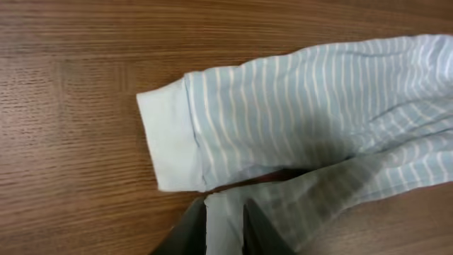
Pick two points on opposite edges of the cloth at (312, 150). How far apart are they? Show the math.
Physical size ~ 13.5 cm
Endpoints: (291, 53), (327, 220)
Size in pixels = sqrt((327 - 291)**2 + (220 - 53)**2) = 171 px
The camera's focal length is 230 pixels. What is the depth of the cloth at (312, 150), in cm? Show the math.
Depth = focal length * physical size / size in pixels = 230 * 13.5 / 171 = 18.2 cm
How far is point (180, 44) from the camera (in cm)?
15.9
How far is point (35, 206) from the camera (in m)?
0.136
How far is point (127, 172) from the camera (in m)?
0.151
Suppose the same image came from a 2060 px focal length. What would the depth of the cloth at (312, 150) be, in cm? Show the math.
Depth = focal length * physical size / size in pixels = 2060 * 13.5 / 171 = 162.6 cm
